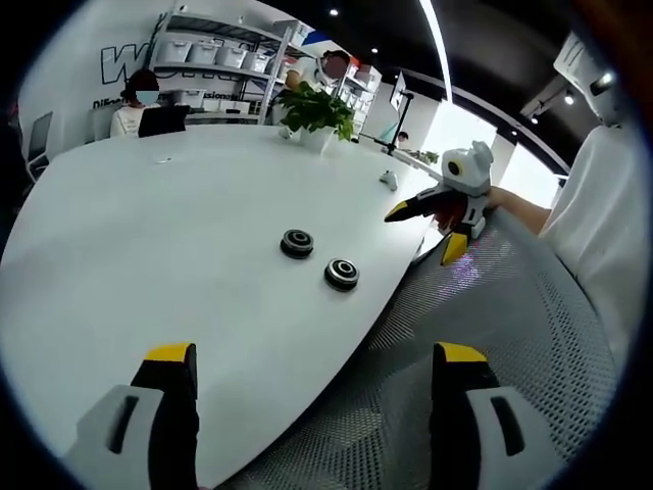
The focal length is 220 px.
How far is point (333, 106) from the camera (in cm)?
77.7
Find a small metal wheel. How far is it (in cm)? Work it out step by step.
Position in the image: (296, 244)
Edges: (280, 244), (312, 244)
Size in the image = 312 - 280 = 32 px
Physical size ≈ 4.3 cm
Depth = focal length × physical size / size in the image = 220 × 4.3 / 32 = 29.6 cm
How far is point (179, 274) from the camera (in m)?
0.20
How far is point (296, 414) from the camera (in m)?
0.13
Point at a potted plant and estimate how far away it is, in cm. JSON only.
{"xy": [316, 112], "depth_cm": 78.0}
